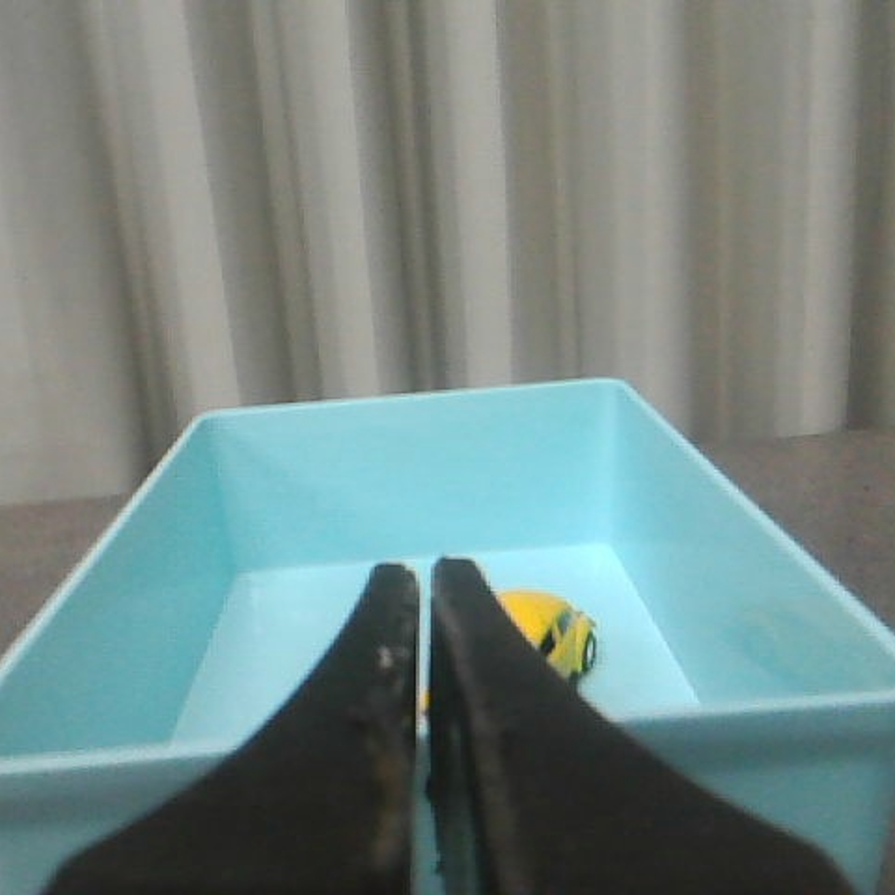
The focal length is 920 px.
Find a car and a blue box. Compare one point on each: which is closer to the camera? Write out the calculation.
Car: pixel (554, 625), depth ≈ 38.4 cm
Blue box: pixel (744, 666), depth ≈ 33.1 cm
Comparison: 33.1 < 38.4
Answer: blue box
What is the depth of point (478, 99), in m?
0.653
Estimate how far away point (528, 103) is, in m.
0.674
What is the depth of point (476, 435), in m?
0.513
